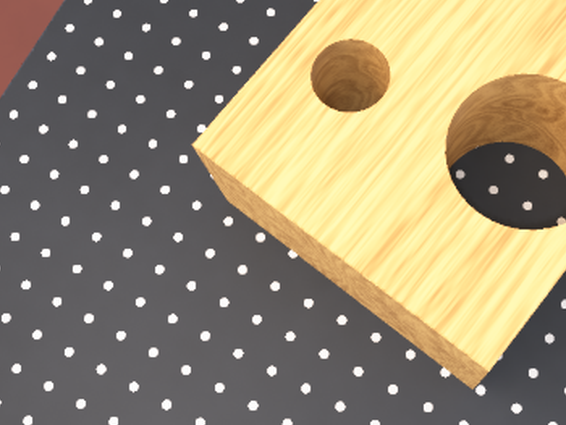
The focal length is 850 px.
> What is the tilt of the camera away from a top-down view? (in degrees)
19
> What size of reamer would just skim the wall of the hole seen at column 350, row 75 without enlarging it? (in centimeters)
2.5
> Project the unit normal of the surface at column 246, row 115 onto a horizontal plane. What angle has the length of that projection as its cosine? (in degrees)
90
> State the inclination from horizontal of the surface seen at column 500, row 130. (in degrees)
90
